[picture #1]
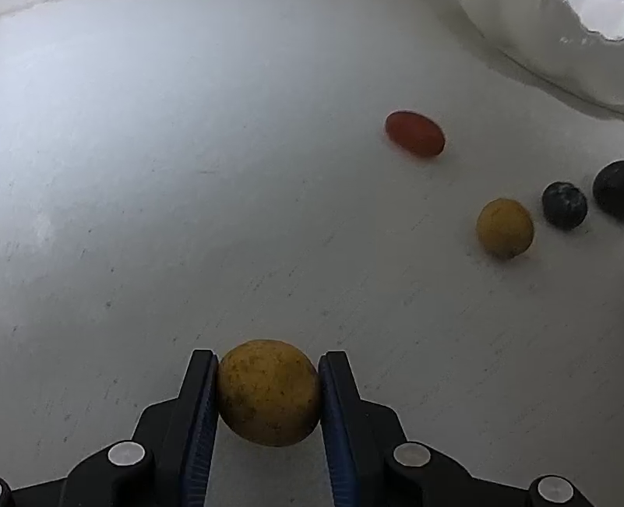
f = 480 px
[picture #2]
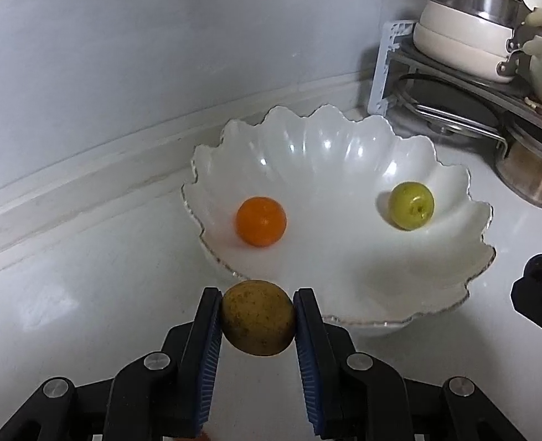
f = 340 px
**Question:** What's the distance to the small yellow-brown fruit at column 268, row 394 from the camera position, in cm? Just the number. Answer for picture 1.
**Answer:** 9.9

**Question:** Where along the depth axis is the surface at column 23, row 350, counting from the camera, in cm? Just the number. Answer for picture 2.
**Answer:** 21.3

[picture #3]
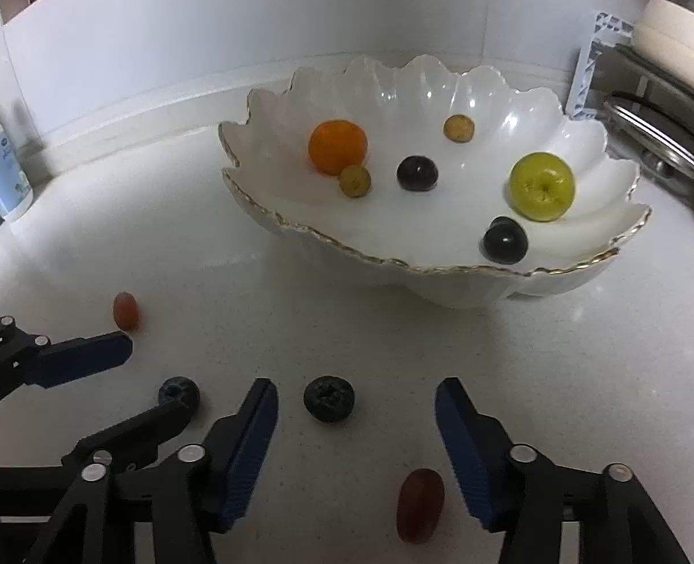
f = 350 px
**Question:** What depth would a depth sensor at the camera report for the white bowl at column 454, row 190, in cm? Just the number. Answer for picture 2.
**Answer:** 31.9

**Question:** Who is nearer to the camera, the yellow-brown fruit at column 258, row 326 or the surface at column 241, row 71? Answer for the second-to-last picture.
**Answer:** yellow-brown fruit at column 258, row 326

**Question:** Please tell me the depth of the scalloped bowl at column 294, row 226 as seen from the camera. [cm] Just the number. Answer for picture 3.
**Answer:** 13.1

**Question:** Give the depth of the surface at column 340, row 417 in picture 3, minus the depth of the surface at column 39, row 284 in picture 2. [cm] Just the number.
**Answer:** -11.8

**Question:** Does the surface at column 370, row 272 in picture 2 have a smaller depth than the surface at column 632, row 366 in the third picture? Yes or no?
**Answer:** No

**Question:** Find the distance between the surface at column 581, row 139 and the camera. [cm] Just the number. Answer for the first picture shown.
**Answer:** 23.9

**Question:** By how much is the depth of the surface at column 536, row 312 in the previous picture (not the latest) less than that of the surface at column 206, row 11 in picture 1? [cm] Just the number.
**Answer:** 16.7

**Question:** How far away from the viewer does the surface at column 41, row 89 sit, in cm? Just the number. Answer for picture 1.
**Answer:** 22.8

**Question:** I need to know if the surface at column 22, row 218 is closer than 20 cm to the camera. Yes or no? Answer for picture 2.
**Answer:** No

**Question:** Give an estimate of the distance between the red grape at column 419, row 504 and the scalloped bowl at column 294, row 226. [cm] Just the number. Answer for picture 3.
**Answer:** 11.8

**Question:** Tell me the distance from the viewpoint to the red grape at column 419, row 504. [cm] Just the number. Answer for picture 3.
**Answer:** 11.4

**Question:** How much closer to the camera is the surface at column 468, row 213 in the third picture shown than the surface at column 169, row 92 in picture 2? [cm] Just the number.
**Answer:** 11.4

